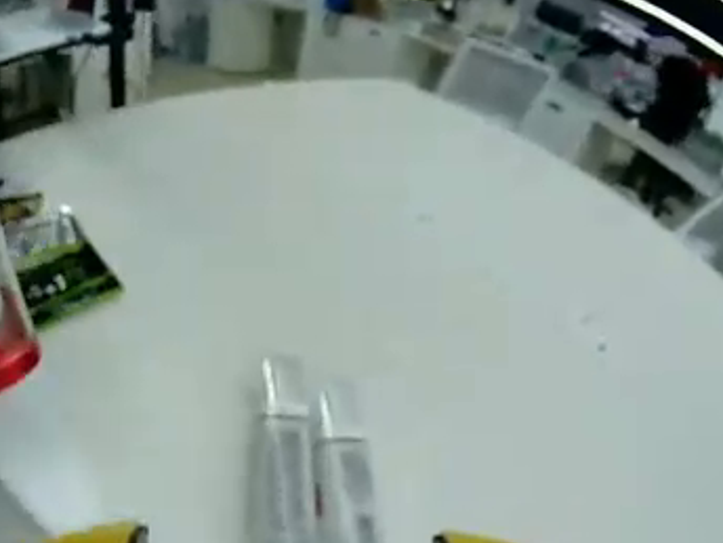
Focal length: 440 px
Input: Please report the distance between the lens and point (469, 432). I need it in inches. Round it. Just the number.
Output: 11
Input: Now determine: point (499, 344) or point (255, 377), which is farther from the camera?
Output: point (499, 344)
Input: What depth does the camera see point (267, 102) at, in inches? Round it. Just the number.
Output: 28
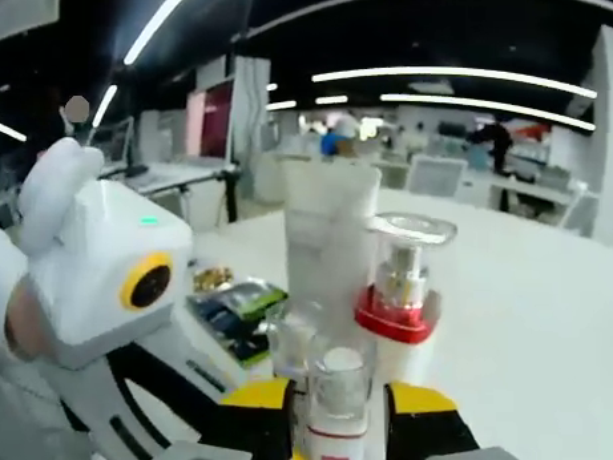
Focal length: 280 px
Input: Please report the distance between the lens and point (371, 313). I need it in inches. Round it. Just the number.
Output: 5
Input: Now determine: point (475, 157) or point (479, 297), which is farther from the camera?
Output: point (475, 157)
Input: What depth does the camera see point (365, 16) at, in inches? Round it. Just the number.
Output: 110
